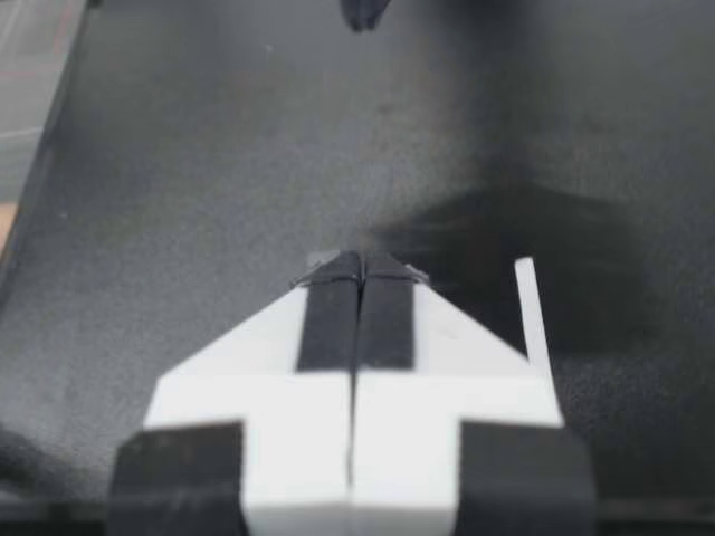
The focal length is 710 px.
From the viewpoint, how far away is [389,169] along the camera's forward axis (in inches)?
16.80

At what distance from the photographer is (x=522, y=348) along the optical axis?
342mm

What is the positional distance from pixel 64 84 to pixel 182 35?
10.1cm

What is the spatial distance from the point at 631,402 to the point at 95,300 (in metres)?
0.30

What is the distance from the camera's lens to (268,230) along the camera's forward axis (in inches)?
16.61

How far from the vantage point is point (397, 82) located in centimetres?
46.9

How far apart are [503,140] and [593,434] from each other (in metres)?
0.19

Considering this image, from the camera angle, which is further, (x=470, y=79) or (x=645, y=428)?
(x=470, y=79)

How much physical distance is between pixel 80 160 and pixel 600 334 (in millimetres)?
365

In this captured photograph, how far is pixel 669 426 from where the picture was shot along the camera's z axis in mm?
307

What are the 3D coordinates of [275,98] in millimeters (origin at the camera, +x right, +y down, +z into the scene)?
(-54, -123, 487)

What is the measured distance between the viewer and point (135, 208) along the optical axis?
459 mm

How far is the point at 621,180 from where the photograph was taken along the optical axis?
384 millimetres

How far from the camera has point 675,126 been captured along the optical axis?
1.302 feet

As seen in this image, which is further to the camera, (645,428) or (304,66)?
(304,66)

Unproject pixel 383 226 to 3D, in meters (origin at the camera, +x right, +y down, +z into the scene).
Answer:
(0.017, -0.030, 0.404)
